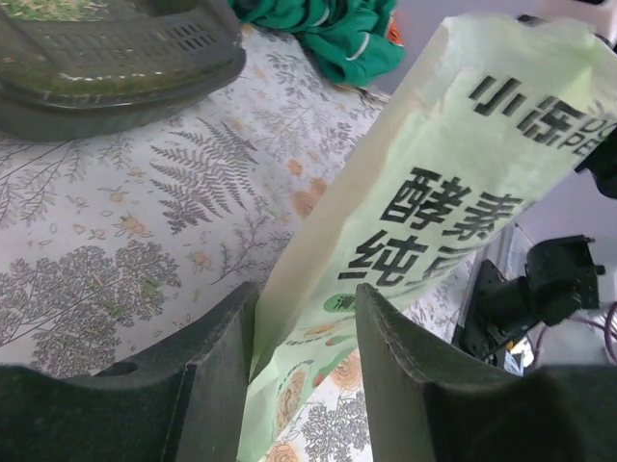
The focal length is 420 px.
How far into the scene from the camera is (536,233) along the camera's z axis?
2.625 feet

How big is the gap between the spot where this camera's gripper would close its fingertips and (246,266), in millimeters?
226

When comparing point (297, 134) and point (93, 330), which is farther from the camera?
point (297, 134)

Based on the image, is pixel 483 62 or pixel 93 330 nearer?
pixel 483 62

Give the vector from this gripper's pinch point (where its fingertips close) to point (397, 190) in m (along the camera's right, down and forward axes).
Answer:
(0.029, -0.033, -0.016)

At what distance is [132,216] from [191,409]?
0.29 m

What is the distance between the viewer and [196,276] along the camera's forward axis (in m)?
0.33

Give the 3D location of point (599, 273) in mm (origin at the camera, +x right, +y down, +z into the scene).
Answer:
(320, 47, 447)

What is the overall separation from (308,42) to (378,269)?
1.831ft

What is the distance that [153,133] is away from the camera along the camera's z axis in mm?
379

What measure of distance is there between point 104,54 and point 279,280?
24.7 cm

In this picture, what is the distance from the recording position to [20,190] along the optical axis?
284 mm

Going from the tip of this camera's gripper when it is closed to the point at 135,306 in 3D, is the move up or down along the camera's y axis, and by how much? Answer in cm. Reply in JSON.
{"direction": "down", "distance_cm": 3.3}

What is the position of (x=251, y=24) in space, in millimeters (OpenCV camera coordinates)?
(-79, -287, 577)

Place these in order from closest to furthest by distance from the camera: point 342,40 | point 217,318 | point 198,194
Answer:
point 217,318
point 198,194
point 342,40

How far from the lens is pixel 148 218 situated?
33.3 cm

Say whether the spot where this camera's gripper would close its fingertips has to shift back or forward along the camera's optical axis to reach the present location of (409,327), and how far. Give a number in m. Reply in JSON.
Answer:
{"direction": "back", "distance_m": 0.052}

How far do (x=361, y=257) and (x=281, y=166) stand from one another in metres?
0.33

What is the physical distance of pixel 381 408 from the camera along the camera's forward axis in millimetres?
95

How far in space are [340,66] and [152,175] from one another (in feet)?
1.21

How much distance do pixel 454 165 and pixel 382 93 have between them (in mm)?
623

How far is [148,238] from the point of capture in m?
0.33

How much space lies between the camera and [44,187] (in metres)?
0.29

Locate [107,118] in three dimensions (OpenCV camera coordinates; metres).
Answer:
(-0.142, -0.079, 0.293)

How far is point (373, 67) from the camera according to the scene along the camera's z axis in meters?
0.63

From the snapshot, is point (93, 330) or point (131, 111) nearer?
point (93, 330)

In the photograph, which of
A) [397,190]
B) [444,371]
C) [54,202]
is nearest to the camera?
[444,371]
